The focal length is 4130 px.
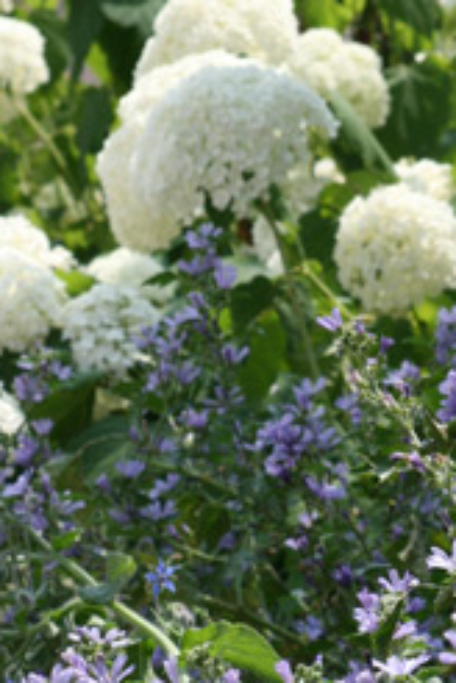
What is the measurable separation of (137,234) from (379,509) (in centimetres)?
117

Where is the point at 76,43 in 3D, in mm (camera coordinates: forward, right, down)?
(6095, -222, -438)

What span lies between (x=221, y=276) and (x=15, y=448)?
28 centimetres

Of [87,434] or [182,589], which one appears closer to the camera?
[182,589]

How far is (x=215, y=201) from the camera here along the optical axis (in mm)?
4392

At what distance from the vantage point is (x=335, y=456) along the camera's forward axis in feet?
12.2

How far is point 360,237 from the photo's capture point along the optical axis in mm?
4573

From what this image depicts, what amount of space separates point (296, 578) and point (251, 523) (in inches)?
5.1

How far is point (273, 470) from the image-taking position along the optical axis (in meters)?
3.46

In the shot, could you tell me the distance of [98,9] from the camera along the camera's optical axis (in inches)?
242

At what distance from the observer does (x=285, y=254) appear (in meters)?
4.67

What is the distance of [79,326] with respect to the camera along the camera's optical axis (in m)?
4.54

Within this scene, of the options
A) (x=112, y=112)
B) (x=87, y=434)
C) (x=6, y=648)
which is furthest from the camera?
(x=112, y=112)

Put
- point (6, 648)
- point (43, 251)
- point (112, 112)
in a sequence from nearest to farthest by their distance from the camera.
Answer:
point (6, 648), point (43, 251), point (112, 112)

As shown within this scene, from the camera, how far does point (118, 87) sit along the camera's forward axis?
251 inches

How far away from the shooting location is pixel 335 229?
505 centimetres

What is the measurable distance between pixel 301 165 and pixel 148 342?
2.27 ft

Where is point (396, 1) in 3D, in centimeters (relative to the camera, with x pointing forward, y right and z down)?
(603, 25, -50)

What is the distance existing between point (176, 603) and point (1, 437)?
23.7 inches

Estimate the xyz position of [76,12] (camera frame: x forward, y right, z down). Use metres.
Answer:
(6.17, -0.22, -0.49)

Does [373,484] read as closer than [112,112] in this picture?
Yes

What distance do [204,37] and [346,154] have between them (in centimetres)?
65

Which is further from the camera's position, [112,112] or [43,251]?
[112,112]
